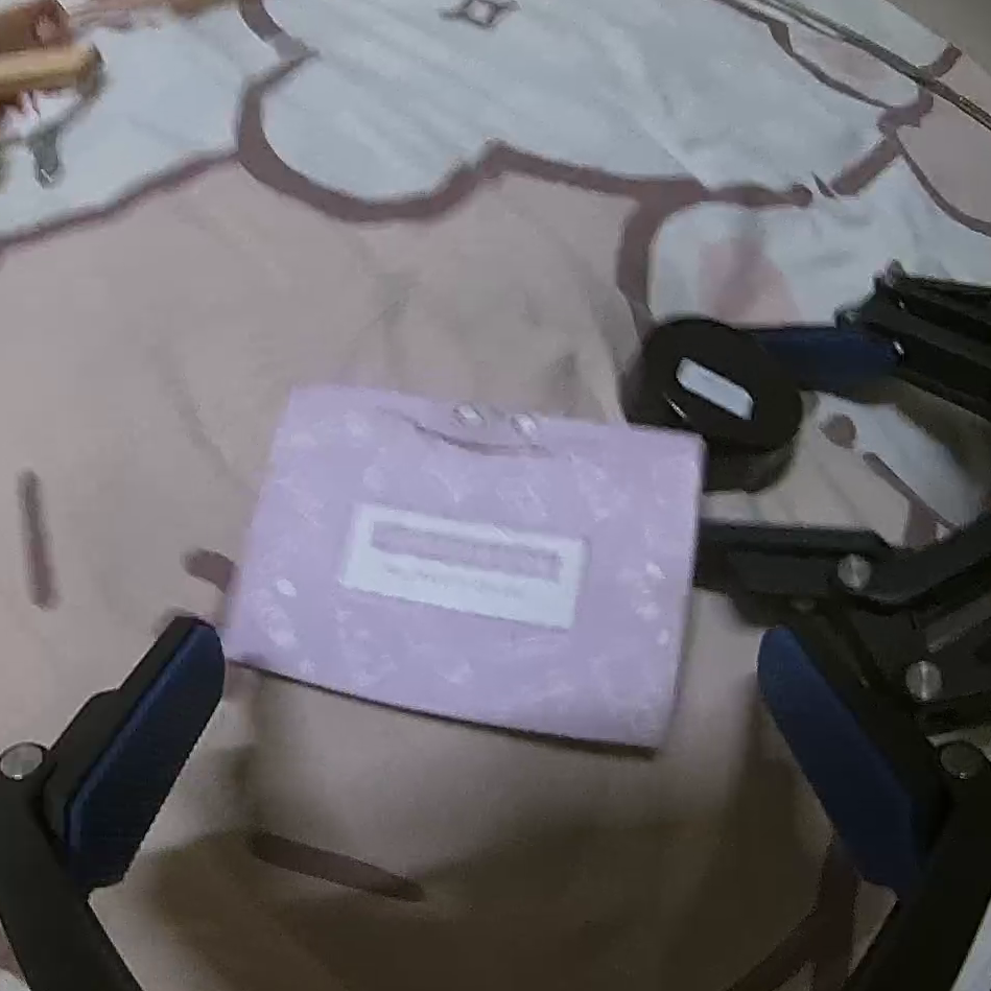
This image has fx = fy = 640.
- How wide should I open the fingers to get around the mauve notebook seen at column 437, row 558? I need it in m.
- 0.066 m
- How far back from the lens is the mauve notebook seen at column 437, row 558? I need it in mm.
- 130 mm
